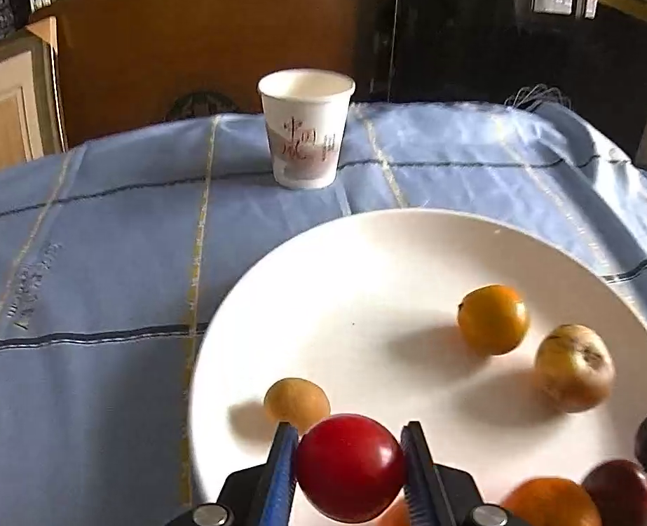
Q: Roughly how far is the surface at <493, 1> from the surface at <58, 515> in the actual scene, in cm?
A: 126
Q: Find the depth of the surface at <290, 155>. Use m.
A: 0.33
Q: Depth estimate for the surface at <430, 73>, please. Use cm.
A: 106
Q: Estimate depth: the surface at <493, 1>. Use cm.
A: 93
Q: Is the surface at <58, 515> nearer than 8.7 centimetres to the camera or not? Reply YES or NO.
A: NO.
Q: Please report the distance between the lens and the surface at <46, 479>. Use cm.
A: 17
